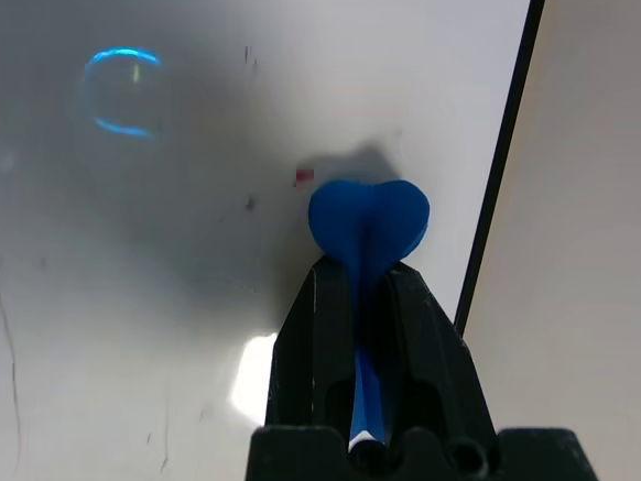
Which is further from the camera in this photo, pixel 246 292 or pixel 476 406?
pixel 246 292

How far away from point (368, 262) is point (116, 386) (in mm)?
82

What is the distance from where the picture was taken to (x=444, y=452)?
0.065 m

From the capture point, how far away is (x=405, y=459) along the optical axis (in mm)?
61

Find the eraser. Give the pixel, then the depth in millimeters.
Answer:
[370, 226], 117 millimeters

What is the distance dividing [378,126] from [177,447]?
0.118 meters

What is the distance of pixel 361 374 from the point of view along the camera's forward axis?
0.366ft

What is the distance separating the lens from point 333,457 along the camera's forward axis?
0.201ft

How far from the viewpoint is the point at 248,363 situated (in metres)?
0.138

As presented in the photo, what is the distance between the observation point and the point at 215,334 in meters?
0.131

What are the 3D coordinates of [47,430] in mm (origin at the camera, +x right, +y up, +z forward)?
(-79, -55, 124)

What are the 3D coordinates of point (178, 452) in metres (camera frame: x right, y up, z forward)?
(-0.045, -0.067, 0.137)

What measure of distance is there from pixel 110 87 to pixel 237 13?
37 mm

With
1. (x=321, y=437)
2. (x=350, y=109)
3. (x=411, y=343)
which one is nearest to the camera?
(x=321, y=437)

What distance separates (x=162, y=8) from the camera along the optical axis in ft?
0.348

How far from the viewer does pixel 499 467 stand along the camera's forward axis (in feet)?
0.204

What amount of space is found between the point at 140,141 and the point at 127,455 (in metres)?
0.095

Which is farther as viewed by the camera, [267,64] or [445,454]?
[267,64]
